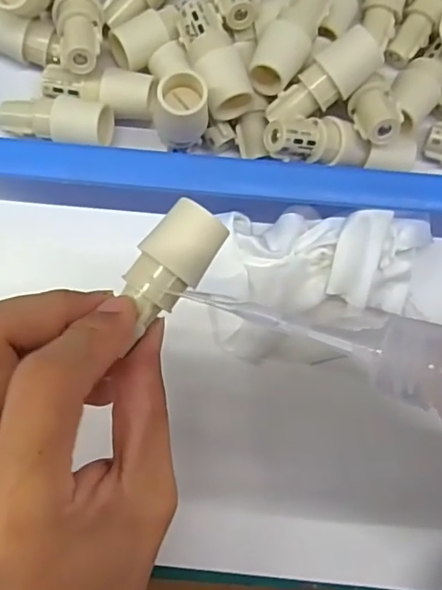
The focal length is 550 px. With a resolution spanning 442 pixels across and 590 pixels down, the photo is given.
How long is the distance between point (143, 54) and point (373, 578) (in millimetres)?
257

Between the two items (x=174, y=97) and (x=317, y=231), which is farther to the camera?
(x=317, y=231)

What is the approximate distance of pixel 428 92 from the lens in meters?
0.27

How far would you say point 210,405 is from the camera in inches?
10.22

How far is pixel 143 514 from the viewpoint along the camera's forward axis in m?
0.16

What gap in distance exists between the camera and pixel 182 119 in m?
0.23

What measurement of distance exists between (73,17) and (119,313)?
15.8cm

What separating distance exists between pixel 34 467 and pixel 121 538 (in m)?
0.04

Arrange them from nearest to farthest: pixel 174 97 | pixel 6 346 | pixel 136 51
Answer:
pixel 6 346, pixel 174 97, pixel 136 51

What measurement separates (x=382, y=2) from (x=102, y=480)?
0.834 feet

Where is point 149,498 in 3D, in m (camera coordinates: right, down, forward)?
(-0.022, 0.062, 0.167)

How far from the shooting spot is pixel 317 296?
0.26 m

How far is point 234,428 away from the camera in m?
0.26

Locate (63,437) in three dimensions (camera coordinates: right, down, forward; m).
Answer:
(-0.040, 0.036, 0.137)

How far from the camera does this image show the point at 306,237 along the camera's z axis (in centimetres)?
25.8

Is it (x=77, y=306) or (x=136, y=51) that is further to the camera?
(x=136, y=51)

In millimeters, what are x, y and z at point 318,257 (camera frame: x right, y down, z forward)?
(45, -17, 260)

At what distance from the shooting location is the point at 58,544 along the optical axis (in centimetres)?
13.8

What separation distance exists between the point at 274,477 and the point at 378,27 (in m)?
0.22

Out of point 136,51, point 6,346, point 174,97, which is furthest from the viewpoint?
point 136,51

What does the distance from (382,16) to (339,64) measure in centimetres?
5.9

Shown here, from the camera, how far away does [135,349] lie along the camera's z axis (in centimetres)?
17.9

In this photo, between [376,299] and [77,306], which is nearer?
[77,306]
